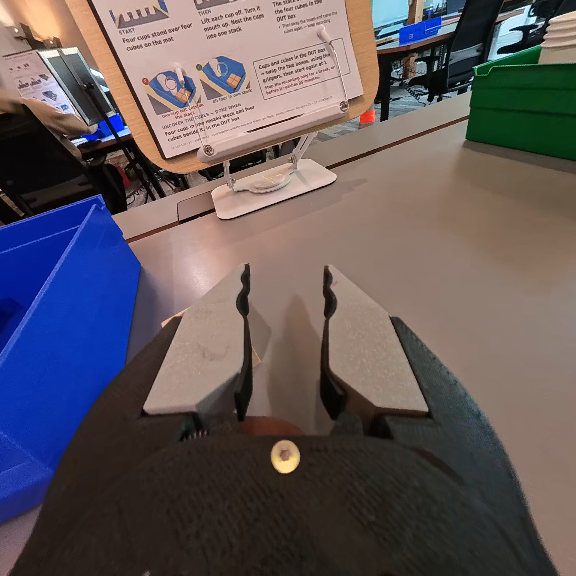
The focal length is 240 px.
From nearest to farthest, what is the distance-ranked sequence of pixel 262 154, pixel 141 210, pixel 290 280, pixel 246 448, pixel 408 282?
pixel 246 448, pixel 408 282, pixel 290 280, pixel 141 210, pixel 262 154

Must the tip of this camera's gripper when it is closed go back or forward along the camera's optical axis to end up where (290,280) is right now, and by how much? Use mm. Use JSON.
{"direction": "forward", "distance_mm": 119}

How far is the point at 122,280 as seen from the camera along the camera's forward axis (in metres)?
0.280

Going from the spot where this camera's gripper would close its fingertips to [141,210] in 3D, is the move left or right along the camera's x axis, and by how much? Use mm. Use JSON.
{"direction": "left", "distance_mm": 321}

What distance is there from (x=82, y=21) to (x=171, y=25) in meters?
0.086

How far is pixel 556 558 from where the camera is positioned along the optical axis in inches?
4.20

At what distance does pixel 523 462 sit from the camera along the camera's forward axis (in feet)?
0.427

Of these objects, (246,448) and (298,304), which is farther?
(298,304)

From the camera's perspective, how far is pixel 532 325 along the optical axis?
0.181 meters

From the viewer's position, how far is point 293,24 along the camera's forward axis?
0.296 metres

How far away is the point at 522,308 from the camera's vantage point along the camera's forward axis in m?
0.191

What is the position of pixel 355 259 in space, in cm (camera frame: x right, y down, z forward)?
(7.7, -3.3, 27.5)

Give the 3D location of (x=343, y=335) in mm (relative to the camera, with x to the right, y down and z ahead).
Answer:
(19, 17, 85)

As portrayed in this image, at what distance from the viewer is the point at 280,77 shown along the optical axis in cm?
30.9

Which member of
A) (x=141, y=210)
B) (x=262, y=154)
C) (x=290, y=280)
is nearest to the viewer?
(x=290, y=280)

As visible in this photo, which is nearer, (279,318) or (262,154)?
(279,318)

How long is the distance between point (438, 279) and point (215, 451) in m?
0.243

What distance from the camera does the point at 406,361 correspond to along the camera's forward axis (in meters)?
0.075

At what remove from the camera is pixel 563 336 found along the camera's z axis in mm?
171

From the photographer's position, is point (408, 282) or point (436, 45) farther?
point (436, 45)

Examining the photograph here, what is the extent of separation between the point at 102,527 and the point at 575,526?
19.2 centimetres

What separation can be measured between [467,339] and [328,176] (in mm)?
362

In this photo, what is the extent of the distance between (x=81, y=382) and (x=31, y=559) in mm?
165

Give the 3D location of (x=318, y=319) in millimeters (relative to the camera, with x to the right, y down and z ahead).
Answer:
(29, 29, 226)

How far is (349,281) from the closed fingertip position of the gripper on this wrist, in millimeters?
50

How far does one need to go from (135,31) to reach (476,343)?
0.448 metres

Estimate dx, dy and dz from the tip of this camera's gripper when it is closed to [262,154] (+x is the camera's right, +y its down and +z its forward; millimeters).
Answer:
(-187, -988, 1660)
